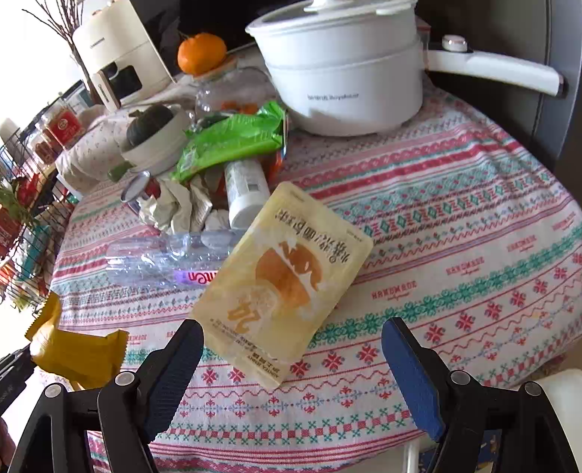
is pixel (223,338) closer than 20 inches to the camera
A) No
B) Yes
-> B
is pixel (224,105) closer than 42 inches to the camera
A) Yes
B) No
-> A
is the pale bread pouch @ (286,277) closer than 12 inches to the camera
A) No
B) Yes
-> B
